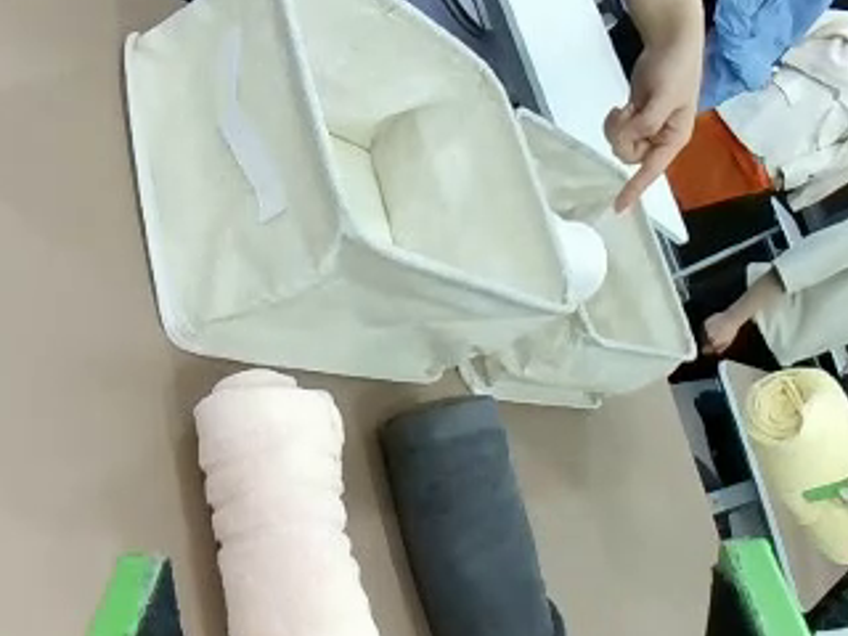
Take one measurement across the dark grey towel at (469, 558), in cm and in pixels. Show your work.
True size ≈ 7.8 cm
Endpoints: (414, 575), (530, 540)
Apparent size = √((530 - 414)² + (575 - 540)²) = 121 px
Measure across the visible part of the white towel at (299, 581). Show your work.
True size ≈ 6.5 cm
Endpoints: (226, 598), (356, 569)
Apparent size = √((356 - 226)² + (598 - 569)²) = 133 px
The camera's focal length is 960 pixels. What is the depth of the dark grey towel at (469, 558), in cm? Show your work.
Distance = focal length × true size / apparent size = 960 × 7.8 / 121 = 61.9 cm
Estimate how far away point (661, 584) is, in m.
0.966
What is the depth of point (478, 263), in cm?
72.6
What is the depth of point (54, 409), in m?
0.428
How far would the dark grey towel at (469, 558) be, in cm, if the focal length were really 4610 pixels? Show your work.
Distance = focal length × true size / apparent size = 4610 × 7.8 / 121 = 297.2 cm
